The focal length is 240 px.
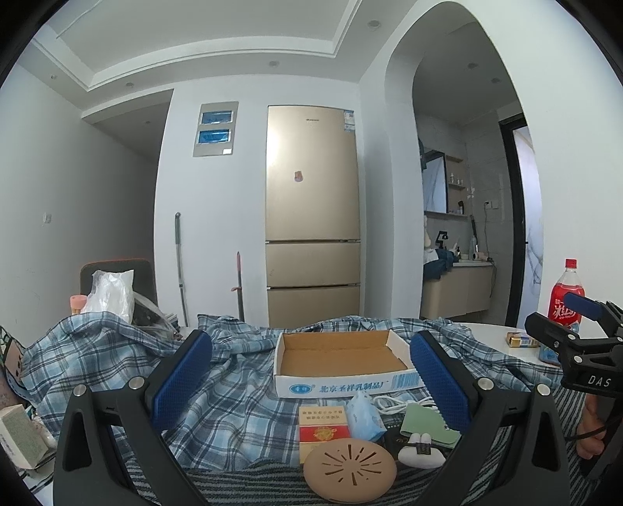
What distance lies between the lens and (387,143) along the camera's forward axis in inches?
56.89

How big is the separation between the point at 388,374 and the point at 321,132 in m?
1.320

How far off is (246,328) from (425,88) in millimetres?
2255

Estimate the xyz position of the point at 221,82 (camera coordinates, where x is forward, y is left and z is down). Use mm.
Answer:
(1565, 800, -1603)

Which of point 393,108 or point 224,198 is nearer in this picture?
point 393,108

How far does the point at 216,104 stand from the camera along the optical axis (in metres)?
1.584

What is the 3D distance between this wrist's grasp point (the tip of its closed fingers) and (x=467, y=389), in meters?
0.089

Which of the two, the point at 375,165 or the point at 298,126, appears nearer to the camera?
the point at 298,126

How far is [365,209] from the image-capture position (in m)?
1.889

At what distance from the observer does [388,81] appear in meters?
1.323

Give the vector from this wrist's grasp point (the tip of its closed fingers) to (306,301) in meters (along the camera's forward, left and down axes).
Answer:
(1.190, 0.029, 0.180)

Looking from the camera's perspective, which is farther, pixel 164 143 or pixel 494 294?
pixel 494 294

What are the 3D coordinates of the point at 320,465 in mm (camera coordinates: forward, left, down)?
(154, -8, 178)

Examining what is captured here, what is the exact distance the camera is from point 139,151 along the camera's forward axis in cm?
264.6

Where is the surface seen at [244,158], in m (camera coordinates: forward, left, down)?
(1.678, 0.522, -0.806)

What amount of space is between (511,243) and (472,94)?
1.402 m

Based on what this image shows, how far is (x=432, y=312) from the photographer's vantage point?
158.0 centimetres

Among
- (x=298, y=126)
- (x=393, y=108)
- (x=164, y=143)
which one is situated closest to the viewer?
(x=298, y=126)

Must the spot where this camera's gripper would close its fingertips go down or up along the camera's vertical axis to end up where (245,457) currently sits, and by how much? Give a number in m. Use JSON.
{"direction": "down", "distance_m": 0.175}

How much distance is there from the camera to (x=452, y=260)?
4.870 feet

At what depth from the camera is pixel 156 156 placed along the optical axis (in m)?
2.930

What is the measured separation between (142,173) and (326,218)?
3.345 m

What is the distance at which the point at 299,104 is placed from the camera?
1.707 meters

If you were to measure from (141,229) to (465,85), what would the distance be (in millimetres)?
4347

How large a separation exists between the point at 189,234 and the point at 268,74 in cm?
156.7

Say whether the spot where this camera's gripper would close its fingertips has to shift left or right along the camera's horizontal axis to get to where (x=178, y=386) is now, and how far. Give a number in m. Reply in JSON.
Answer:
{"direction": "left", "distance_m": 0.048}

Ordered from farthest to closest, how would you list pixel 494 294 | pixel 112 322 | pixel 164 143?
pixel 494 294 → pixel 164 143 → pixel 112 322
